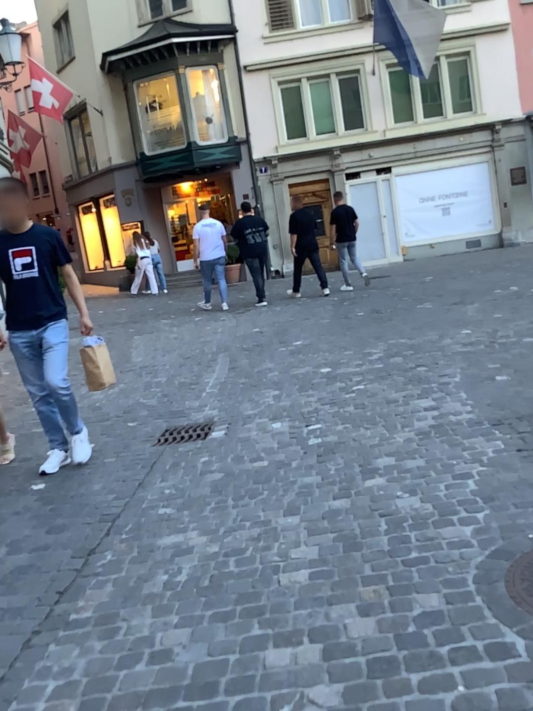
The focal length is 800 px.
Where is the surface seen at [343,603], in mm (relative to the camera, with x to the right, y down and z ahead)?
(252, 807, 2664)

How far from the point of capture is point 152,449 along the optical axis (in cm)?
505

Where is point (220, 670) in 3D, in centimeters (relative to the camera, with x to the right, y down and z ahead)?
(-14, 92, 240)

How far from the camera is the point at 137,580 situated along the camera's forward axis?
3.14m

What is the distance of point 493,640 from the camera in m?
2.28

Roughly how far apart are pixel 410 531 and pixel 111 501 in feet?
5.56

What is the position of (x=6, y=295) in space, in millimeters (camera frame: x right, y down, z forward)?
(-1526, -350, 4674)

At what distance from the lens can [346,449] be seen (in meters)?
4.36

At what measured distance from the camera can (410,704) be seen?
2076 mm

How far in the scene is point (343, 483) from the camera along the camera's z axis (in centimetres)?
384

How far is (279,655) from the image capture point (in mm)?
2422

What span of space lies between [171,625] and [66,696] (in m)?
0.43

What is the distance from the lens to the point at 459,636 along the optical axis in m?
2.33

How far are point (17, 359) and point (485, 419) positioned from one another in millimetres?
2761

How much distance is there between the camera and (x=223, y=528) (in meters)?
3.54
